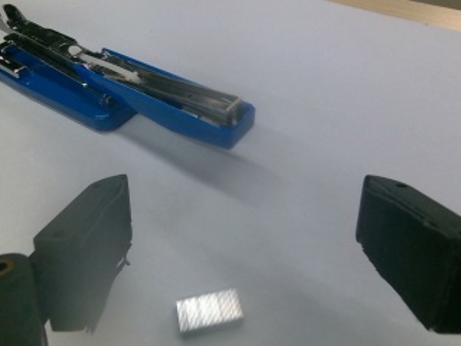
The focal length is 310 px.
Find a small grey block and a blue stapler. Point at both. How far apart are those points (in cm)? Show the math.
Small grey block: at (211, 310), depth ≈ 11.9 cm
Blue stapler: at (100, 87), depth ≈ 18.5 cm
Offset across the image ≈ 12.3 cm
Depth offset = 18.5 − 11.9 = 6.6 cm
Distance = √(offset across the image² + depth offset²) = √(12.3² + 6.6²) = 14.0 cm
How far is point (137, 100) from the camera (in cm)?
16.9
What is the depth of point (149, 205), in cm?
15.8
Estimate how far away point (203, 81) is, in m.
0.225
